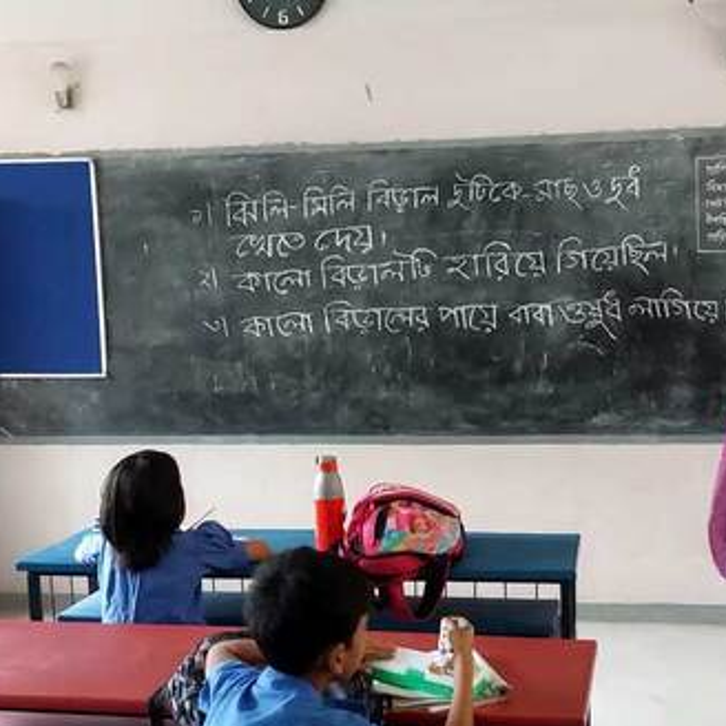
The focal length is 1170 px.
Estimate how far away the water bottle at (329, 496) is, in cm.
289.3
